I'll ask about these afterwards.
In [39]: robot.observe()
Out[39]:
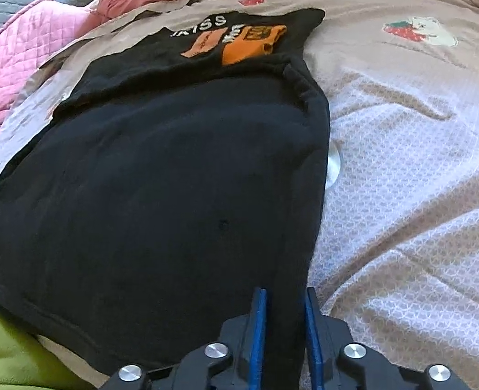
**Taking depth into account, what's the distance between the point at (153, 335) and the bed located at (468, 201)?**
~7.1 inches

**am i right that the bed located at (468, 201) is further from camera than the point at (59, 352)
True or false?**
False

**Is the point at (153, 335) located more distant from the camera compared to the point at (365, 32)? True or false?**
False

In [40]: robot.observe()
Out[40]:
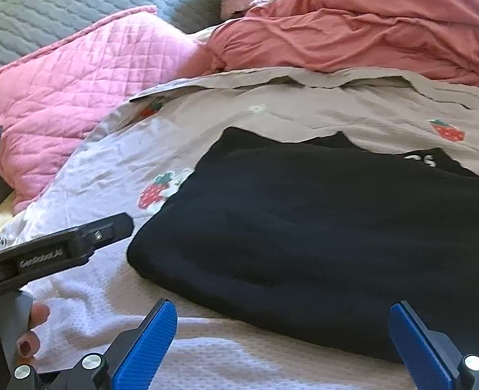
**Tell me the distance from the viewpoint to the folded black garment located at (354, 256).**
~7.2 inches

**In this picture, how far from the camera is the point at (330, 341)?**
~5.8 inches

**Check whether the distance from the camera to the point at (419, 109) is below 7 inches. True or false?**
False

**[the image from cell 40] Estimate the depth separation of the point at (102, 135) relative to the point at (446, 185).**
~12.4 inches

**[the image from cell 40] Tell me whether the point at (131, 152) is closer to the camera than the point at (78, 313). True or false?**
False

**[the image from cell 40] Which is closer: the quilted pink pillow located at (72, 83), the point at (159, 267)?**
The point at (159, 267)

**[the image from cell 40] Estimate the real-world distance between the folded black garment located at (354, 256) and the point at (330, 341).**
~2.5 inches

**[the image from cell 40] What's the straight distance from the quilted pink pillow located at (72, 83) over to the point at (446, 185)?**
~30.4 inches

